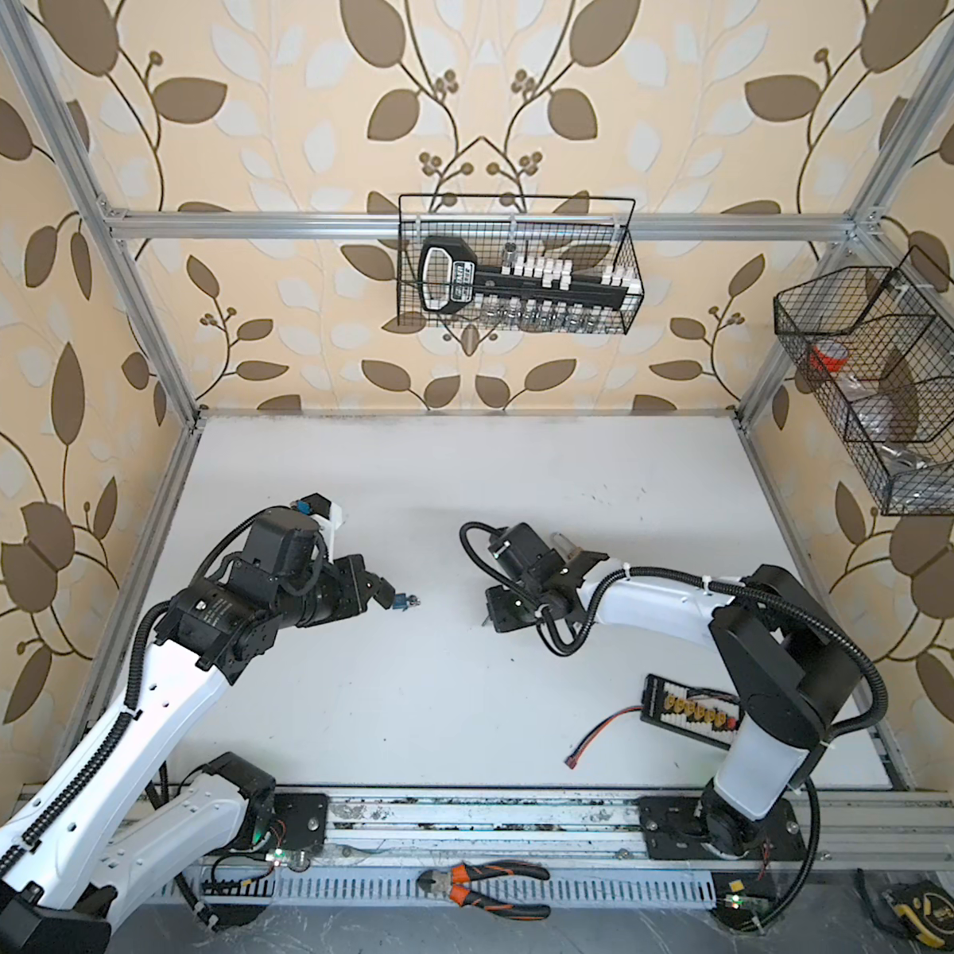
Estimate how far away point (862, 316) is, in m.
0.886
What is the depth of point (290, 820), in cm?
75.2
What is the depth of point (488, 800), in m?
0.782
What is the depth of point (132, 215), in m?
0.941
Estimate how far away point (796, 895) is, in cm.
69.3
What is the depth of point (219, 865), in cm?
72.4
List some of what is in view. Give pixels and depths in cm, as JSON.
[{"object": "orange black pliers", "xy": [452, 882], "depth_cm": 70.3}, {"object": "yellow black tape measure", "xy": [932, 914], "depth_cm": 66.5}, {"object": "aluminium base rail", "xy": [583, 850], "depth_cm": 74.1}, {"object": "socket set black holder", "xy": [538, 285], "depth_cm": 84.0}, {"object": "red black wire", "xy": [590, 736], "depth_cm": 82.3}]
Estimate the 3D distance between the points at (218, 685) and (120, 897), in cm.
17.9
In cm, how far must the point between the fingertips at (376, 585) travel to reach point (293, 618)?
16.8
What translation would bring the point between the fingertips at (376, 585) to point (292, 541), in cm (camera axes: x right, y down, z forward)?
-6.3, -7.8, -18.7
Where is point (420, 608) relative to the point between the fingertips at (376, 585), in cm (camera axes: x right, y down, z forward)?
5.3, 7.7, 20.7
